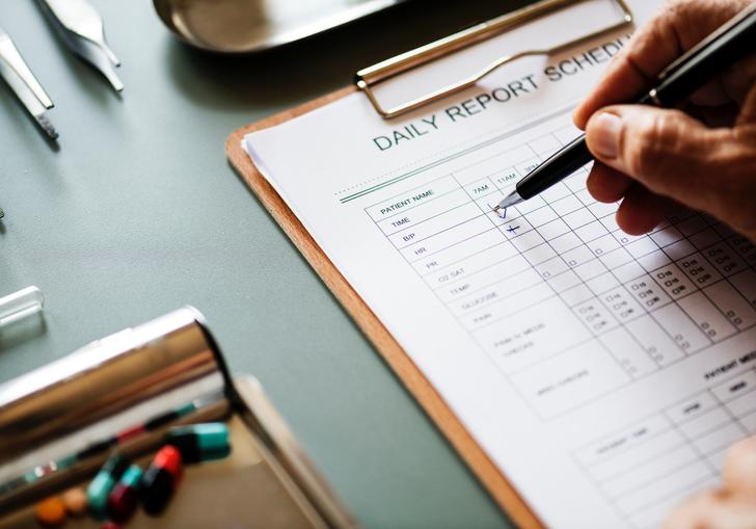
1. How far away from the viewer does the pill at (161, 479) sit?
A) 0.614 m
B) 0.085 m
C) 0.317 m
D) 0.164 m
C
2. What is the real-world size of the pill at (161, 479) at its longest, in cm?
1.9 cm
